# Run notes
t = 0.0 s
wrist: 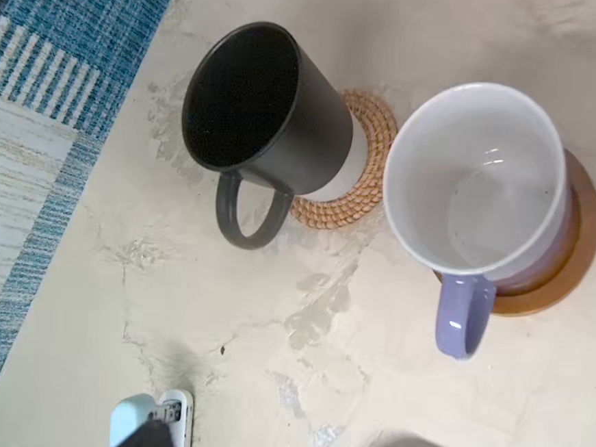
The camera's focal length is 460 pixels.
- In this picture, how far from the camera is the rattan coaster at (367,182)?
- Approximately 33.8 cm.
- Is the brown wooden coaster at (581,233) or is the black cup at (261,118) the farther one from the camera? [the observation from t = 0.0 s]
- The black cup.
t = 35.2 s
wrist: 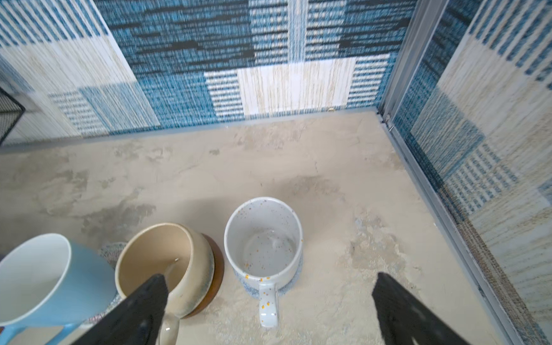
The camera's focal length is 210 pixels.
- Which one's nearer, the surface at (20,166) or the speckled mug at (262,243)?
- The speckled mug at (262,243).
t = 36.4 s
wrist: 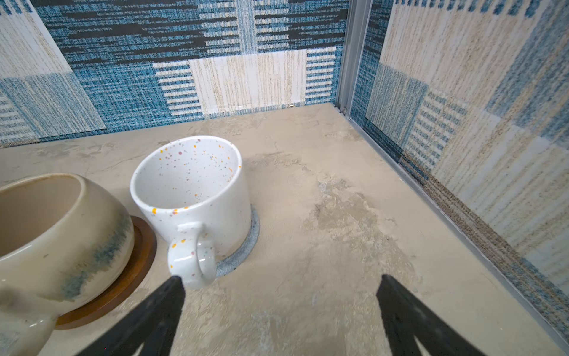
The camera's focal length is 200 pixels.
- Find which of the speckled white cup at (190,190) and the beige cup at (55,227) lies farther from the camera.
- The speckled white cup.
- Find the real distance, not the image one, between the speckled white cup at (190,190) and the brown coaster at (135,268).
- Approximately 8.8 cm.
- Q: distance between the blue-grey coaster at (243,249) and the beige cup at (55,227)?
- Approximately 14.6 cm.
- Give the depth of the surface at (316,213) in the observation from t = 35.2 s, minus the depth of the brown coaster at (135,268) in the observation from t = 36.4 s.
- 16.3 cm.
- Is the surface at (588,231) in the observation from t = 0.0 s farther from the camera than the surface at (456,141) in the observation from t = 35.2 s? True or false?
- False.
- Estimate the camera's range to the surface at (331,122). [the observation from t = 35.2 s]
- Approximately 49.0 cm.
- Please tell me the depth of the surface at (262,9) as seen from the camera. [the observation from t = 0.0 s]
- Approximately 45.4 cm.
